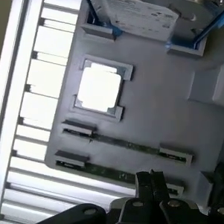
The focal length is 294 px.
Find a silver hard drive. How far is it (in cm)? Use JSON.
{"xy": [138, 10], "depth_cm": 23.1}
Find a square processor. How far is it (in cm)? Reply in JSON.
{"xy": [98, 85], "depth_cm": 31.9}
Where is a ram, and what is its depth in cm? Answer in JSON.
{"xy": [106, 171], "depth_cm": 32.9}
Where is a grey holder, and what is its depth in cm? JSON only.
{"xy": [164, 112], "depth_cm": 33.2}
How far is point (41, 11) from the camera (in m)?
0.344
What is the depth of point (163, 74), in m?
0.331
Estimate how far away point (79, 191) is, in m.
0.346
